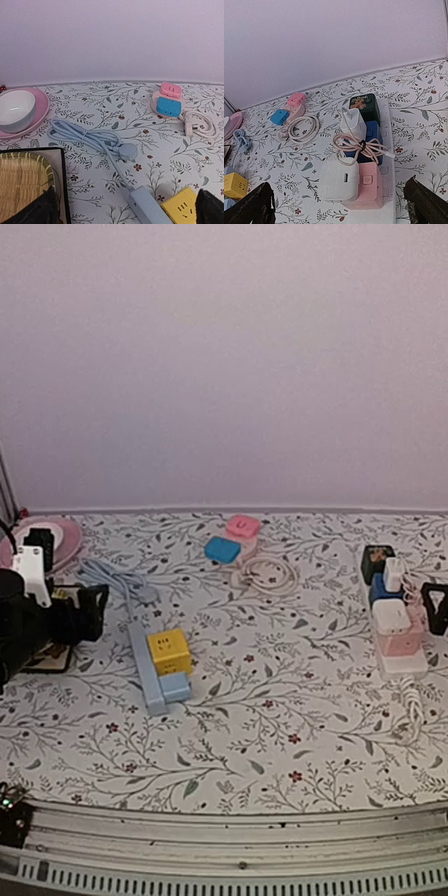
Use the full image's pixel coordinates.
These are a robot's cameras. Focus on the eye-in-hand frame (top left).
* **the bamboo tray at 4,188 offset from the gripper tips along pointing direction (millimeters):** 89
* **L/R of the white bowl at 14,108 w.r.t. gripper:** left
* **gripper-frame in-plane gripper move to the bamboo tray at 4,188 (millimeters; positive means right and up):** (-221, -128)
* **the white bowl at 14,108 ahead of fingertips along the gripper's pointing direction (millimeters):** 270
